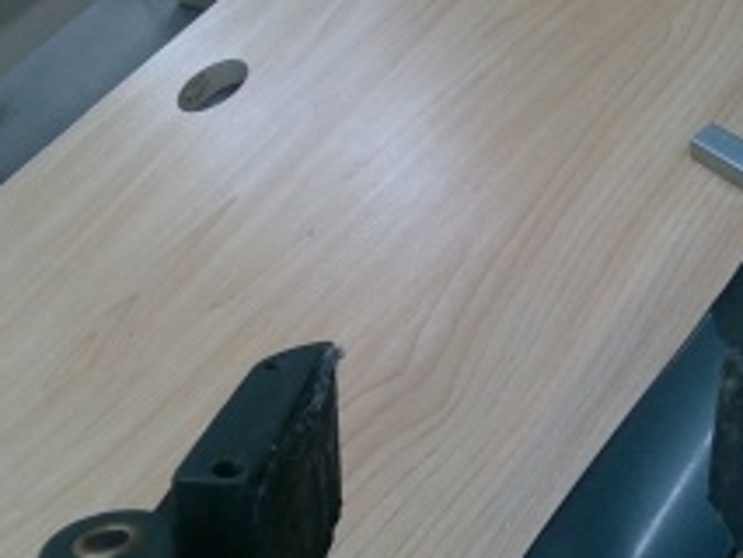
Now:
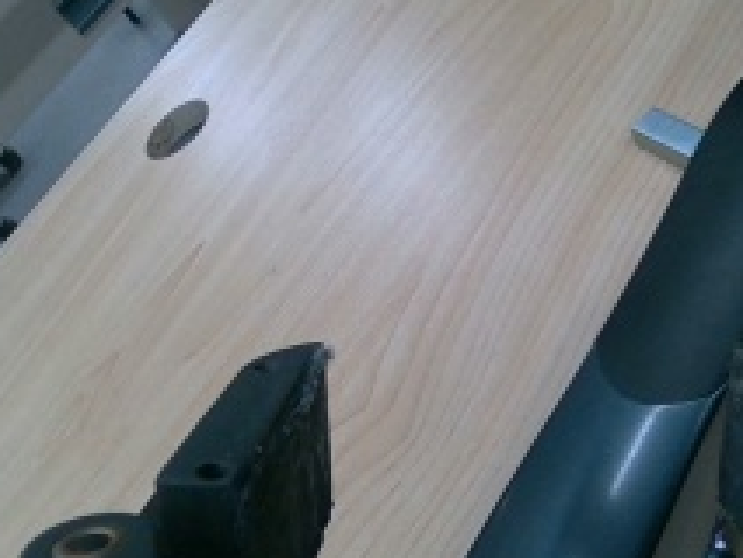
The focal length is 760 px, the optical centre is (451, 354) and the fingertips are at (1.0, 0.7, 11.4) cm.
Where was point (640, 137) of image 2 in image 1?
[697, 150]
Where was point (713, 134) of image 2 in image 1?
out of view
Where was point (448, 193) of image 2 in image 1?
[497, 179]
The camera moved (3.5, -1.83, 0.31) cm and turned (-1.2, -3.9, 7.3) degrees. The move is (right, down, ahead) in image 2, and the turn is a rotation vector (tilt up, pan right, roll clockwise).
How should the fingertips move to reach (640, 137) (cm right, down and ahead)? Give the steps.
Match in image 1: (697, 150)
Lens distortion: small
With the camera's turn undone = (697, 150) rotated by (1.2, 3.9, -7.3) degrees = (727, 94)
Disparity in x = 727 - 640 = 87 px
Pixels from centre = 727 - 451 = 276 px
Depth = (focal length · move right - pixels from centre · move ahead) / disparity = (760 · 3.5 - 276 · 0.31) / 87 = (2660 - 85.56) / 87 = 2574.44 / 87 = 29.6 cm
Right of the camera = (x - centre x) · depth / focal length = (640 - 451) · 29.6 / 760 = 7.4 cm
Down from the camera = (y - centre y) · depth / focal length = (137 - 354) · 29.6 / 760 = -8.5 cm
From the fingertips = (right, down, depth) - fingertips = (7.4, -8.5, 29.6) - (1.0, 0.7, 11.4) = (6.4, -9.2, 18.2) cm
Is that point where the fingertips would close? no
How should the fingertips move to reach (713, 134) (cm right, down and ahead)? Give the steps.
Match in image 1: out of view, so can't triangulate
Depth by eye ≈ 15.7 cm
Right of the camera = (x - centre x) · depth / focal length = (713 - 451) · 15.7 / 760 = 5.4 cm
Down from the camera = (y - centre y) · depth / focal length = (134 - 354) · 15.7 / 760 = -4.5 cm
From the fingertips = (right, down, depth) - fingertips = (5.4, -4.5, 15.7) - (1.0, 0.7, 11.4) = (4.4, -5.2, 4.3) cm
Is that point where the fingertips would close? no
